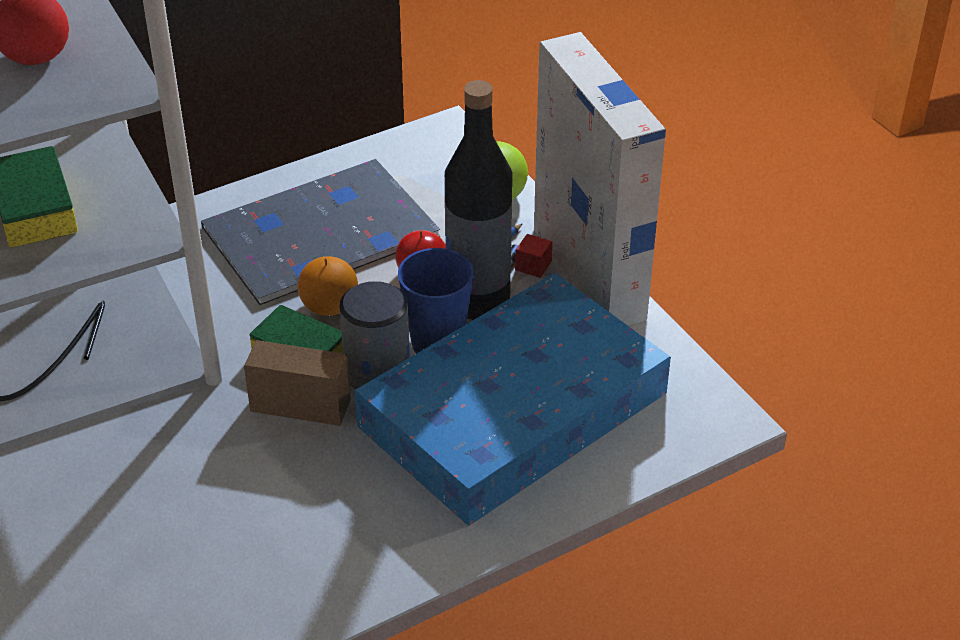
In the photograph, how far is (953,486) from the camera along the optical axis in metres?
2.646

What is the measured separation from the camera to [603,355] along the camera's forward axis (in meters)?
1.738

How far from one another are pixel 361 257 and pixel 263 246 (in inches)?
4.83

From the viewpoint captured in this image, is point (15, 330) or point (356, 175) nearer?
point (15, 330)

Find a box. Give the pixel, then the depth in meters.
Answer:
(511, 395), 1.694 meters

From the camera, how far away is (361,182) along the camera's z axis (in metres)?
2.037

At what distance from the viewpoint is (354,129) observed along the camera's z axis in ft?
7.750

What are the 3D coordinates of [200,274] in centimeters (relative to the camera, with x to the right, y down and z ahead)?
(-29.5, -4.8, 167.5)

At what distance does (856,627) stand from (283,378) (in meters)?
1.149

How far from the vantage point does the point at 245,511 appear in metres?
1.651

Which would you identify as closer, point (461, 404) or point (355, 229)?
point (461, 404)

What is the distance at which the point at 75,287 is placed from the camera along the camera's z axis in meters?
1.622

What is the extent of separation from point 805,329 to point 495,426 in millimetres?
1396

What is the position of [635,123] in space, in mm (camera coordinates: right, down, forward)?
(165, -208, 1684)

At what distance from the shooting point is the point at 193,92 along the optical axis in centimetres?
217.1

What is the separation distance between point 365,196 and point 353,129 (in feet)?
1.214

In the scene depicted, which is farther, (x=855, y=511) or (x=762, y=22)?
(x=762, y=22)

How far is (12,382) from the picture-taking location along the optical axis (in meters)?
1.775
